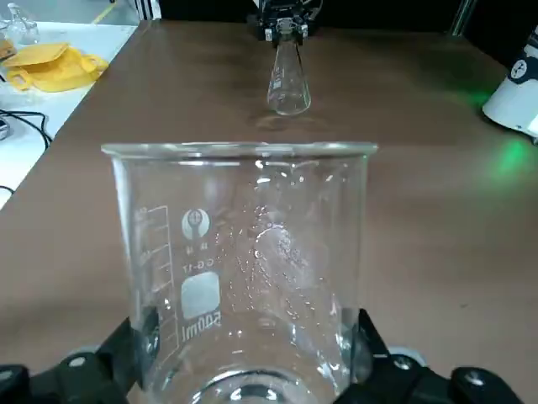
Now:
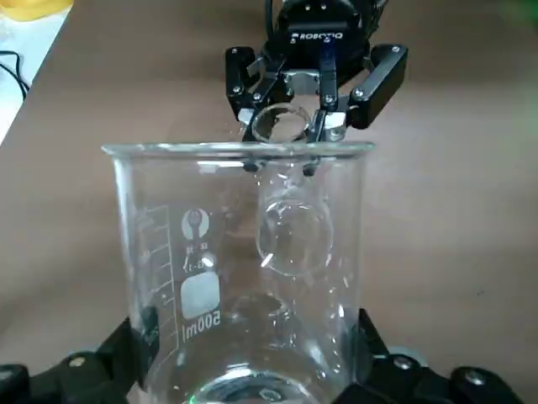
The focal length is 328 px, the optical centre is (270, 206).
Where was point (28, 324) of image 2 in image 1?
[29, 337]
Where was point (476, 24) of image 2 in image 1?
[428, 108]
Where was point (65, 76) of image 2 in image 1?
[84, 132]
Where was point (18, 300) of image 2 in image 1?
[22, 314]
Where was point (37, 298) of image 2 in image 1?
[41, 313]
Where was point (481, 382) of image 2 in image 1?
on the gripper
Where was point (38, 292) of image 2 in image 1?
[43, 307]
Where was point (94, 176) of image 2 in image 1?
[106, 209]
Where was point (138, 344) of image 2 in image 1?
on the gripper
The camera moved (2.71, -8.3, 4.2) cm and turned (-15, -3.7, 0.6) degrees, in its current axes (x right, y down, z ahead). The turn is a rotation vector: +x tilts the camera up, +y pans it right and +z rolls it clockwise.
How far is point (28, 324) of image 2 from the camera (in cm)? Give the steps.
Match in image 1: (29, 337)
Lens distortion: small
Corrected for the turn = (29, 337) rotated by (15, 3.7, -0.6) degrees = (75, 244)
Parallax in y = 244 − 324 = -80 px
Pixels from centre = 244 − 206 = 38 px
Depth = (focal length × move down − pixels from centre × move ahead) ÷ parallax = (328 × (-8.3) − 38 × 4.2) ÷ (-80) = (-2722.4 − 159.6) ÷ (-80) = -2882 ÷ (-80) = 36.0 cm
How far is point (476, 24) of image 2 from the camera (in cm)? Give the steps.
Match in image 1: (428, 108)
Lens distortion: small
Corrected for the turn = (428, 108) rotated by (15, 3.7, -0.6) degrees = (476, -4)
Parallax in y = -4 − 24 = -28 px
Pixels from centre = -4 − 206 = -210 px
Depth = (focal length × move down − pixels from centre × move ahead) ÷ parallax = (328 × (-8.3) − (-210) × 4.2) ÷ (-28) = (-2722.4 − (-882)) ÷ (-28) = -1840.4 ÷ (-28) = 65.7 cm
